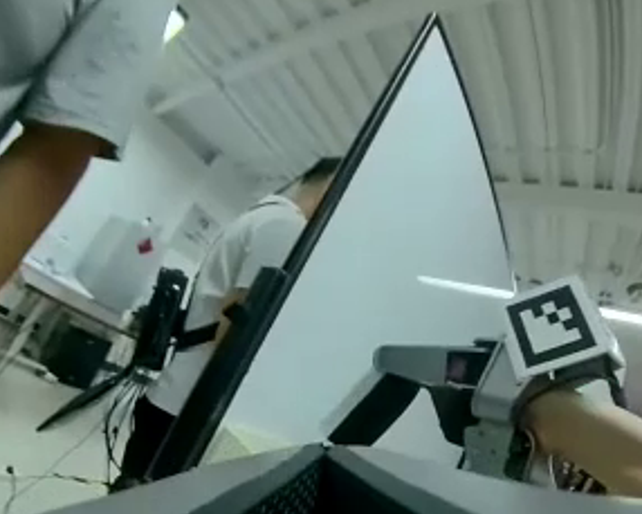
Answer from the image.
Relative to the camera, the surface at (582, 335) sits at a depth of 19 cm.
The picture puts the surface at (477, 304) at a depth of 91 cm.
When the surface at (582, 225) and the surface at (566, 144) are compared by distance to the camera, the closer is the surface at (566, 144).
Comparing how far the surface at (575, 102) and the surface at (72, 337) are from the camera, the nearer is the surface at (575, 102).
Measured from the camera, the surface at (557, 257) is 289 cm away.
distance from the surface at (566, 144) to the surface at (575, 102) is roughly 36 cm
